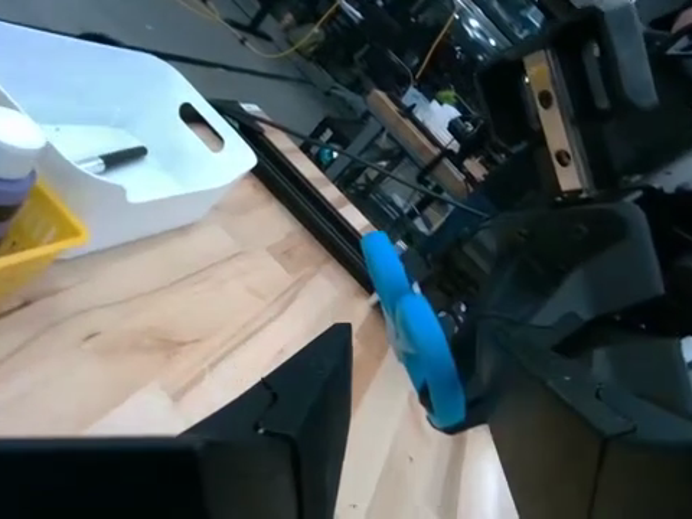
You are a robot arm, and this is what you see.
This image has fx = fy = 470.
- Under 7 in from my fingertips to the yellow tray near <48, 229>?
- No
